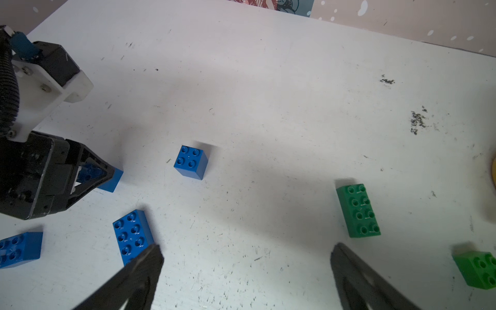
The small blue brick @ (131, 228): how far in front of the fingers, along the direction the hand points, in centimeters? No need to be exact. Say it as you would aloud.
nine centimetres

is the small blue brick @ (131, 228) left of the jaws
yes

